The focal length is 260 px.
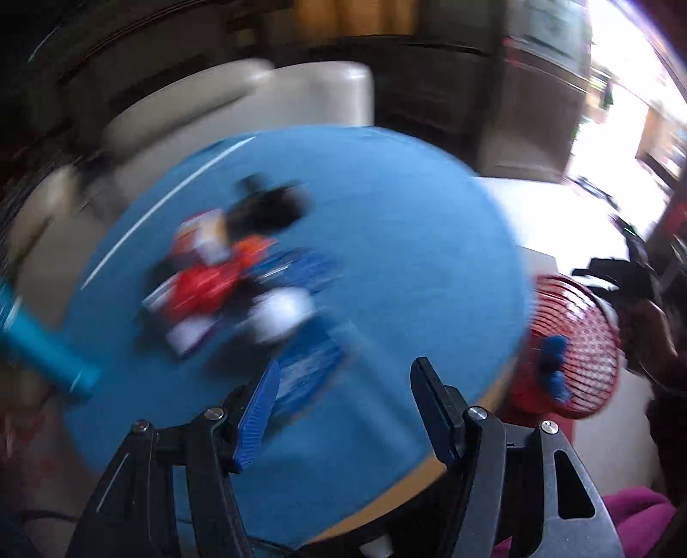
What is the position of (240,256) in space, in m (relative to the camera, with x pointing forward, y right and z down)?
(0.300, -0.124, -0.046)

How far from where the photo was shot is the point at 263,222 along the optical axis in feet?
1.142

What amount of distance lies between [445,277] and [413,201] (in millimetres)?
150

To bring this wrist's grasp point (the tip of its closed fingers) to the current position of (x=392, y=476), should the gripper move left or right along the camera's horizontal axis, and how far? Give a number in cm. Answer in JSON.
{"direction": "right", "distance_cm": 4.1}

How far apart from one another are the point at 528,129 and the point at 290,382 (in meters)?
1.923

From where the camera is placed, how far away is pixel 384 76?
1.639 metres

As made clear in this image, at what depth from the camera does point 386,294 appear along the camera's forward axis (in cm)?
28.0

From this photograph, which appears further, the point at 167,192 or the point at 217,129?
the point at 217,129

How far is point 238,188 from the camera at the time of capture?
44.6cm

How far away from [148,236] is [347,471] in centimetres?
51.1

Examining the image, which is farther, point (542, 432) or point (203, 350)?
point (203, 350)

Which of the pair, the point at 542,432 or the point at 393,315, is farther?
the point at 393,315

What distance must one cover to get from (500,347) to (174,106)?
2.756 ft

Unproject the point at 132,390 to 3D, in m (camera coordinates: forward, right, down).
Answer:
(0.229, -0.256, 0.117)

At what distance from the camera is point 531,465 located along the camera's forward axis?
0.055 meters

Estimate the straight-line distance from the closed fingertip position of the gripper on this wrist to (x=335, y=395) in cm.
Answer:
10.7

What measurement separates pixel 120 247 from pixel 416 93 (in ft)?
6.922

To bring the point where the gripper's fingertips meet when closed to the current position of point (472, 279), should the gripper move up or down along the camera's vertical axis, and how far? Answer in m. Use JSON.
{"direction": "up", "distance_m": 0.052}

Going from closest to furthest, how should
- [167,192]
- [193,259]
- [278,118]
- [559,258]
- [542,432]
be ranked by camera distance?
[542,432]
[193,259]
[167,192]
[278,118]
[559,258]

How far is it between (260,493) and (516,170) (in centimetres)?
206.1

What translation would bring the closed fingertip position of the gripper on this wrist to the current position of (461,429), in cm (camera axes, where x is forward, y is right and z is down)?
(-6.2, 3.7, 0.7)

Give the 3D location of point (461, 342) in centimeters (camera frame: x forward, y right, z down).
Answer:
(24.0, 11.7, 4.7)

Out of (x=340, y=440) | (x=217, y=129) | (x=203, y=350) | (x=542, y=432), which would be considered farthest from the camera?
(x=217, y=129)

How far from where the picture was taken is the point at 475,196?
37.5cm

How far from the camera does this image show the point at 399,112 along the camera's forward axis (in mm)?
1801

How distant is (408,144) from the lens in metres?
0.498

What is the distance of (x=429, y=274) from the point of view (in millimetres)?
291
